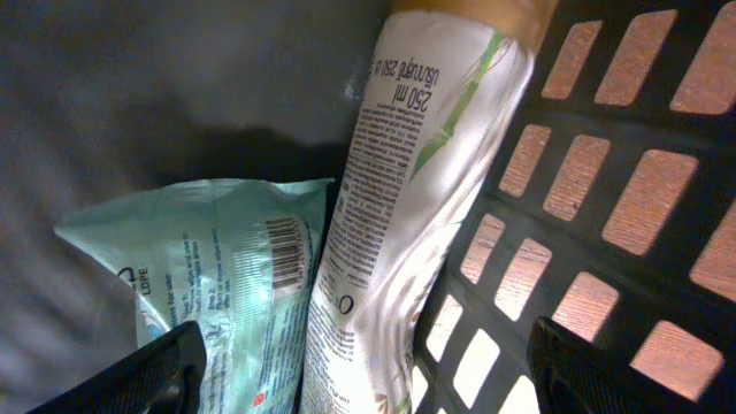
The white bottle: left or right of the hand? Tell me briefly.

Right, I think.

how much to move the arm left or right and up or down so it lines up with the small green packet
Reply in plain English.

Needs 5.0 cm left and 1.0 cm up to point at the small green packet.

I'm trying to aim at the printed barcode — tell me the sideways and up/down shift. Answer in a sentence.

Move 2.9 cm left and 0.7 cm up.

For pointing straight at the white bottle, is the needed shift up or down in the camera frame? Answer in a sentence.

Go up to aim at the white bottle.

Camera distance of the printed barcode? Tell me briefly.

13.2 cm from the camera.

